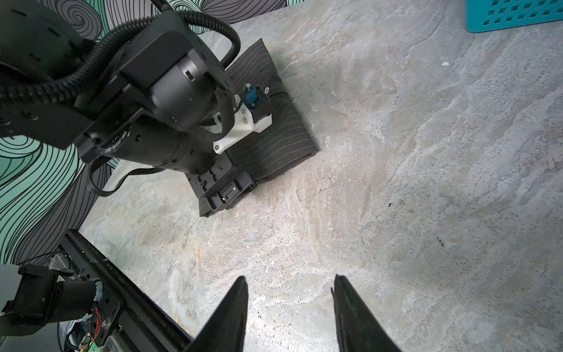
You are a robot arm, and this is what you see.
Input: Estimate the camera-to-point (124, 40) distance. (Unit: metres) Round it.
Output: 0.15 metres
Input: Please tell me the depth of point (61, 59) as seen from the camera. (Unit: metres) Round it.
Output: 0.13 metres
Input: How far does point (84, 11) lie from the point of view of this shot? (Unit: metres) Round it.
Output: 0.56 metres
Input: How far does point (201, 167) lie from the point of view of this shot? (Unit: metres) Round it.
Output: 0.26 metres
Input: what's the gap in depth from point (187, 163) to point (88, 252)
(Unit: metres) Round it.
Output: 0.26 metres
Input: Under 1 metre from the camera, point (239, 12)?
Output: yes
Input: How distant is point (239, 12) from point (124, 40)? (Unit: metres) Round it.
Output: 0.61 metres
